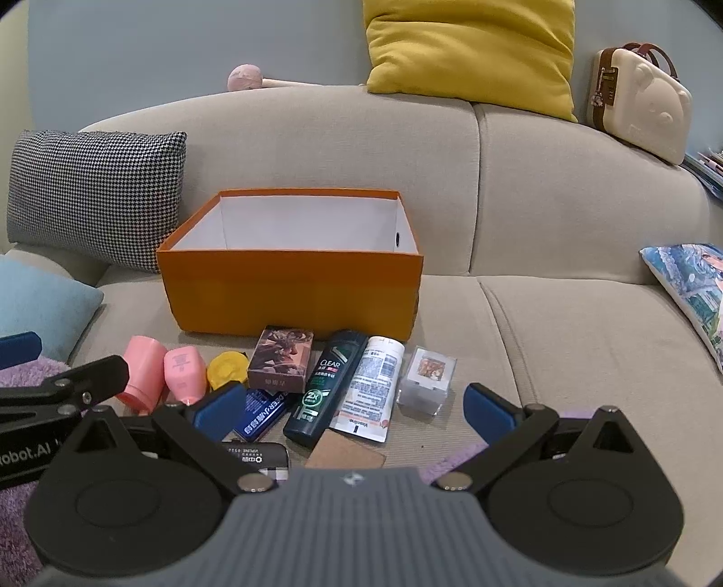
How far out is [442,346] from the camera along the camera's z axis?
0.39 metres

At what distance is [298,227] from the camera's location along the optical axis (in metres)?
0.50

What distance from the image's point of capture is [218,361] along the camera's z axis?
336mm

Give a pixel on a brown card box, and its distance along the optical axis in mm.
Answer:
(281, 364), 313 mm

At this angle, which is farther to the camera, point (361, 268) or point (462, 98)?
point (462, 98)

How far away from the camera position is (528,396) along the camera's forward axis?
335mm

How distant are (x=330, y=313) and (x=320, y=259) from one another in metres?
0.07

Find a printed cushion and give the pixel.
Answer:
(687, 289)

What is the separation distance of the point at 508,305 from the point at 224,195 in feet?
1.51

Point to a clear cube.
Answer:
(427, 379)

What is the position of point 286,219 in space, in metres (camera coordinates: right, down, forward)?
(-0.121, -0.124, 0.495)

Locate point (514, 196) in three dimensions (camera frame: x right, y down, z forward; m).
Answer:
(0.244, -0.171, 0.493)

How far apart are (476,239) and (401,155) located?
7.11 inches

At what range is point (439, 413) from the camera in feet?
1.06

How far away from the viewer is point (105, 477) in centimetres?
4.5

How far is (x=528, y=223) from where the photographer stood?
50.6cm

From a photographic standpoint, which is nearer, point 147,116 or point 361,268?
point 361,268

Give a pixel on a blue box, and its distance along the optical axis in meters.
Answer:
[262, 413], 0.302 meters

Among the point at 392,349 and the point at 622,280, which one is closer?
the point at 392,349

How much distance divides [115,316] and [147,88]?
53.6 centimetres

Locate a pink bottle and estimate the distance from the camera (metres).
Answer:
(183, 375), 0.298 metres

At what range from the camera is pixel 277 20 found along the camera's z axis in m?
0.47

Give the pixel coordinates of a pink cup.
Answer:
(143, 375)
